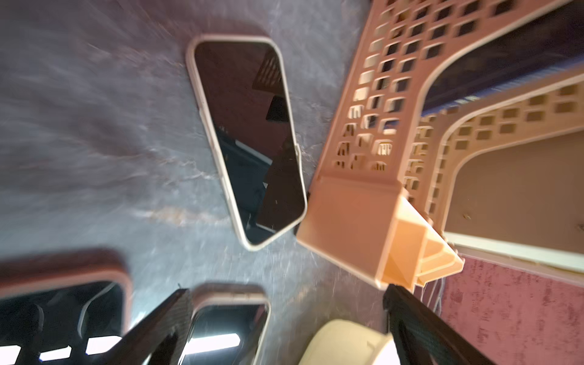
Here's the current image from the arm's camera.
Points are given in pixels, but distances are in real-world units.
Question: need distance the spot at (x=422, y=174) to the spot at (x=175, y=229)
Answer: Just about 0.24 m.

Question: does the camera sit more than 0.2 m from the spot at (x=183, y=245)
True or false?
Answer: False.

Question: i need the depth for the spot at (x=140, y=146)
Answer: It's about 0.13 m away.

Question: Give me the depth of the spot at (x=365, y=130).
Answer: Somewhere near 0.20 m.

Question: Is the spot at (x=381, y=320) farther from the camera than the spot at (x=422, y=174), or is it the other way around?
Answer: The spot at (x=381, y=320) lies farther out.

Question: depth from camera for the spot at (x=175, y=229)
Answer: 0.14 m.

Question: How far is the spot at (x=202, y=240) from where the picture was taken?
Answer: 0.16 m from the camera.

